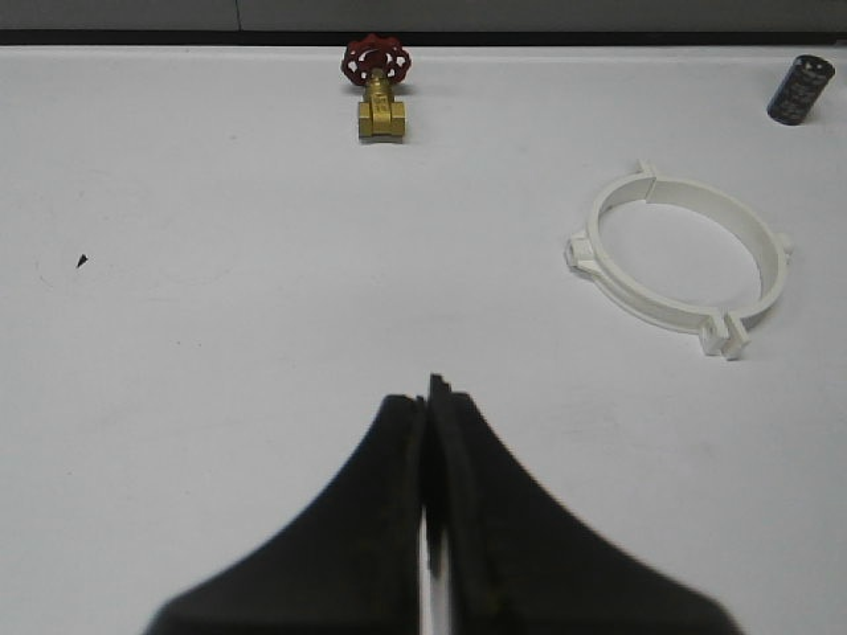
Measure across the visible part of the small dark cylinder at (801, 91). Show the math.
Real size ≈ 2.7 cm
Edges: (783, 80), (815, 99)
Size in pixels = √((815 − 783)² + (99 − 80)²) = 37 px
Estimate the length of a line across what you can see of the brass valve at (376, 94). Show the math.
Real size ≈ 7.3 cm
Edges: (376, 36), (376, 135)
Size in pixels = 135 − 36 = 99 px
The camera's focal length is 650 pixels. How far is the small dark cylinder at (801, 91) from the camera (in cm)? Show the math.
Distance from the camera = focal length × real size / size in pixels = 650 × 2.7 / 37 = 47.4 cm
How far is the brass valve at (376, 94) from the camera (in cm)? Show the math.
Distance from the camera = focal length × real size / size in pixels = 650 × 7.3 / 99 = 47.9 cm
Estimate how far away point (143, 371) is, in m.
0.354
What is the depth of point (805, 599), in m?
0.303
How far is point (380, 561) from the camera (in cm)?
6.8
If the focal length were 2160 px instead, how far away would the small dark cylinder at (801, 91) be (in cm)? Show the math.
Distance from the camera = focal length × real size / size in pixels = 2160 × 2.7 / 37 = 157.6 cm
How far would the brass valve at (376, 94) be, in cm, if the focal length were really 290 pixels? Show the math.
Distance from the camera = focal length × real size / size in pixels = 290 × 7.3 / 99 = 21.4 cm
